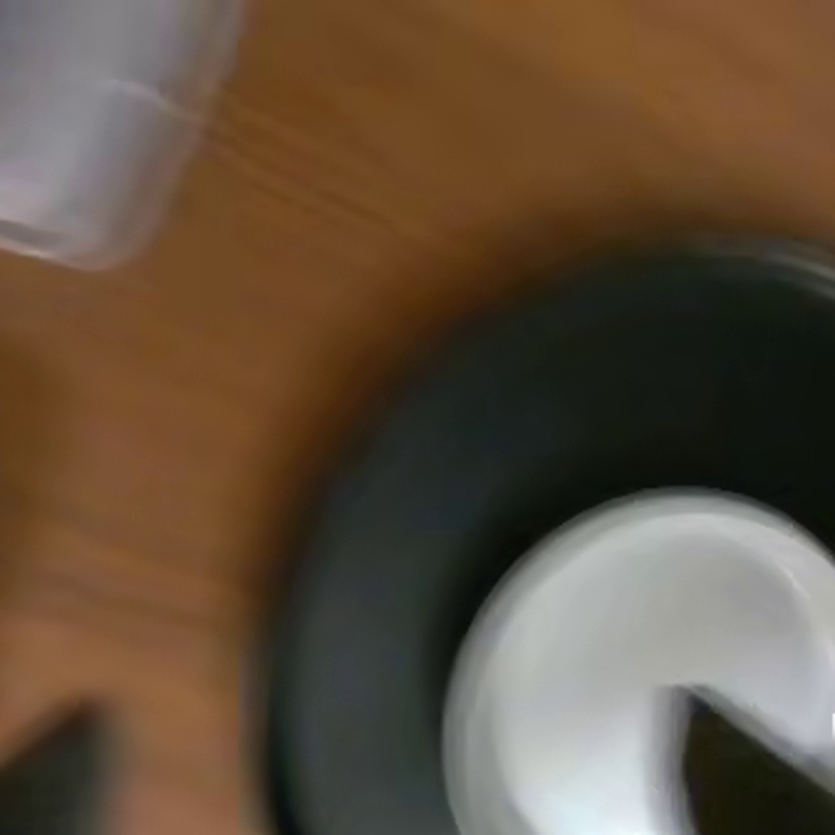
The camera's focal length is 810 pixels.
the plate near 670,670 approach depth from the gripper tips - 0.193m
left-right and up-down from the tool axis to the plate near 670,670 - right by 0.115m / down by 0.163m
